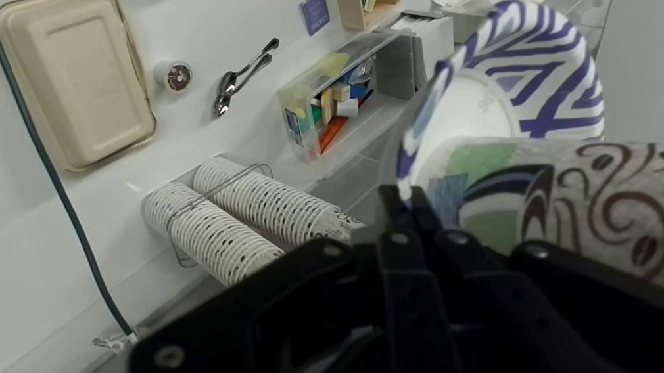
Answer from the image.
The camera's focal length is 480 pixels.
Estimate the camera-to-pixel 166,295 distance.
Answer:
0.814 metres
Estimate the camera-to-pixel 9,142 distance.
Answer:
0.618 metres
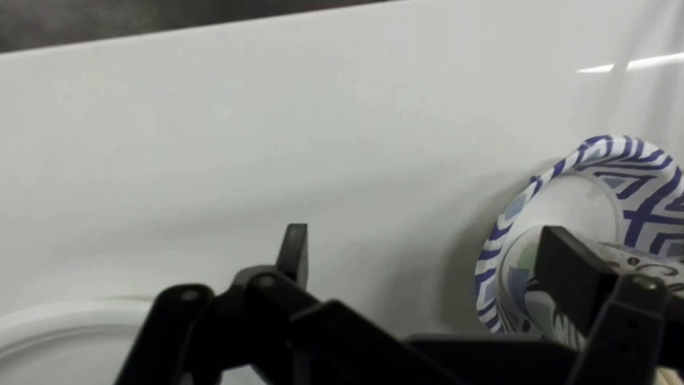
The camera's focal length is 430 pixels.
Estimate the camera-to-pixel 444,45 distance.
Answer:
0.229 metres
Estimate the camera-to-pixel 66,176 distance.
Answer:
0.205 metres
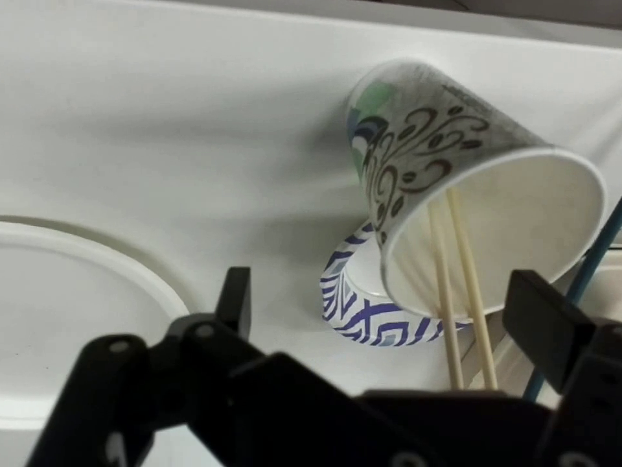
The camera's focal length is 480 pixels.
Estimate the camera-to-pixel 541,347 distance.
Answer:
0.141 metres
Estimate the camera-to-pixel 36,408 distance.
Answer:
0.370 metres
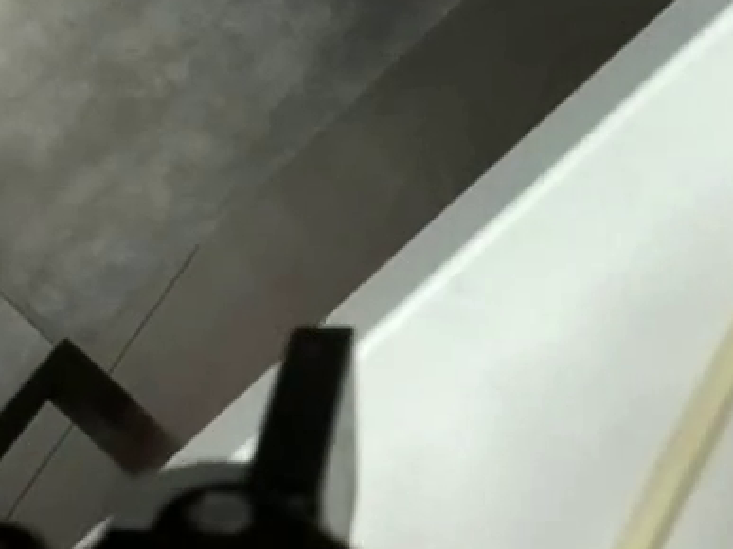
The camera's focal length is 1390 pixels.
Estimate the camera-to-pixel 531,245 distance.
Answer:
0.218 metres
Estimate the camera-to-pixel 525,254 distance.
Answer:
0.219 metres
